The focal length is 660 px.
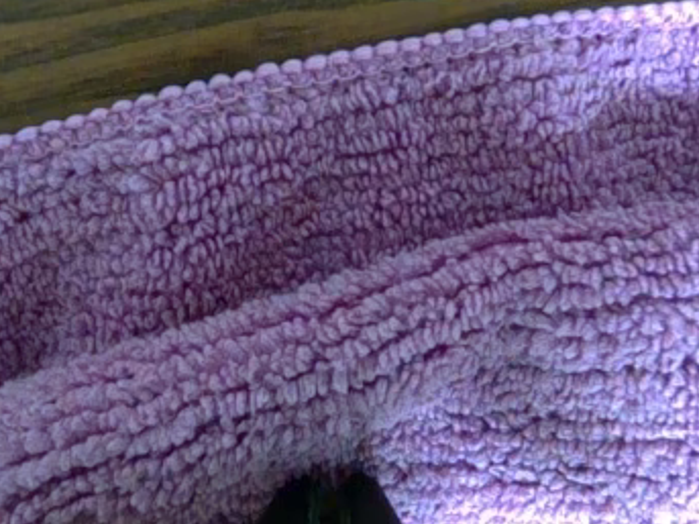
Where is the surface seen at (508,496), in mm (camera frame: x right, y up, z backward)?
(20, -30, -84)

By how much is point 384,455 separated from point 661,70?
60 mm

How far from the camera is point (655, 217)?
79 mm

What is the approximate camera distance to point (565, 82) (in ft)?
0.280

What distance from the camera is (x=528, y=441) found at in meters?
0.081

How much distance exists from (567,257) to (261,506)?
0.151 ft

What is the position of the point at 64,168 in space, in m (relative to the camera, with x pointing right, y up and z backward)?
(-0.034, 0.011, -0.077)

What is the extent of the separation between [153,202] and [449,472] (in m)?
0.049

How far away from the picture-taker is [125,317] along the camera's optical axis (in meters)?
0.081

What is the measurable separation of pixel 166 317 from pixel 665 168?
68mm

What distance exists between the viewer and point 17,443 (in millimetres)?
68

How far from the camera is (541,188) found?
3.42 inches

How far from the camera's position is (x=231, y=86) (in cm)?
8.0

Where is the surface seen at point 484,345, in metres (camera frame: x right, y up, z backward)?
(0.015, -0.010, -0.077)

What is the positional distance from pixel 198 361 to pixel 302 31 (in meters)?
0.042

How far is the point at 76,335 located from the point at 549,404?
0.192ft

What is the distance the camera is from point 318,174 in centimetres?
8.2

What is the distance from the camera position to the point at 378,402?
0.075 m
